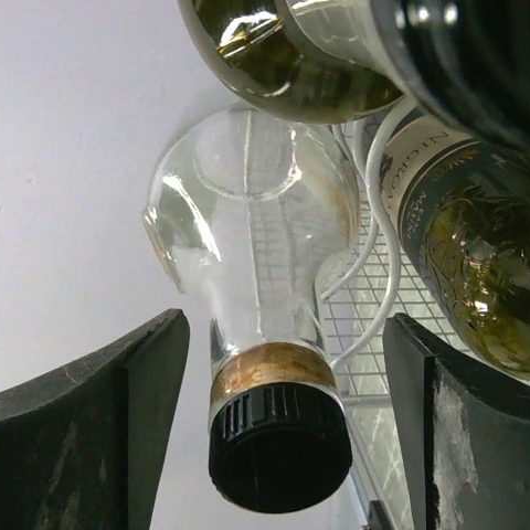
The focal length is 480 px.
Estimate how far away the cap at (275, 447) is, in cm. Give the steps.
Actual size ≈ 2.8 cm
Edges: (210, 447), (350, 447)
Size in pixels = 350 - 210 = 140 px
Distance from the camera = focal length * actual size / size in pixels = 480 * 2.8 / 140 = 9.6 cm
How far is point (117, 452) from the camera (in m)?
0.094
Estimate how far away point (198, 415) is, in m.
0.683
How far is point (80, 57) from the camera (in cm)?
56.3
